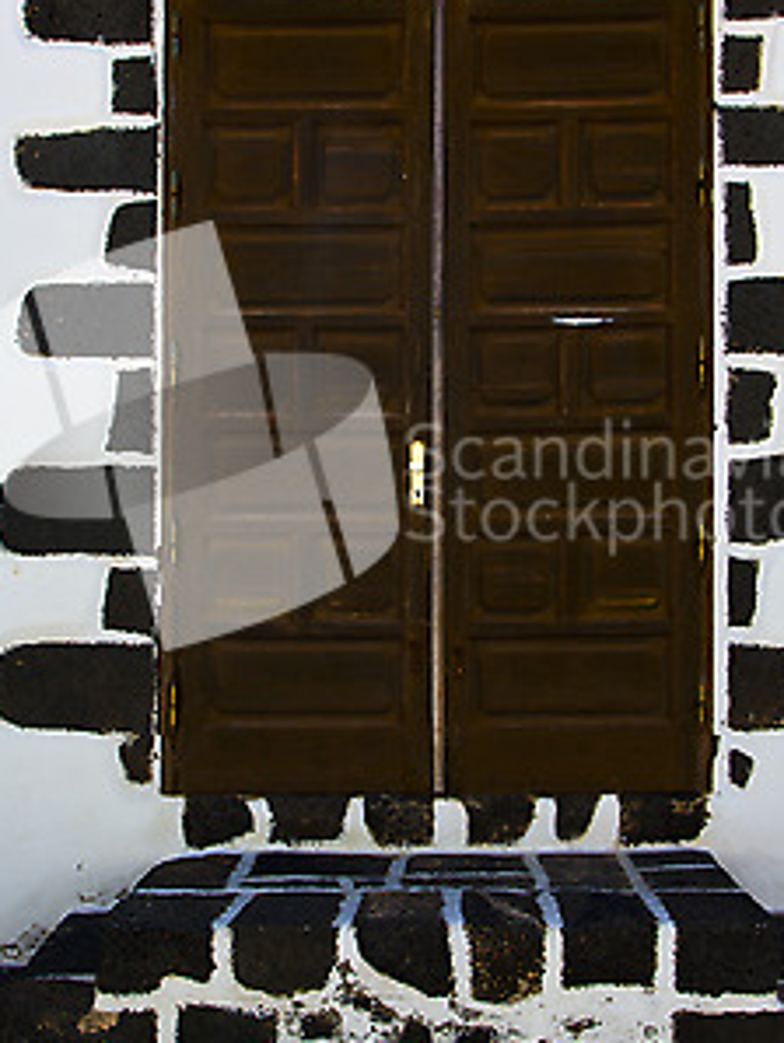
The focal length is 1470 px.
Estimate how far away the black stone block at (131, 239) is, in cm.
340.8
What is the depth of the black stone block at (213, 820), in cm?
339.1
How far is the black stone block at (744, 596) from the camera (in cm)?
336.7
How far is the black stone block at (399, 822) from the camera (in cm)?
337.5
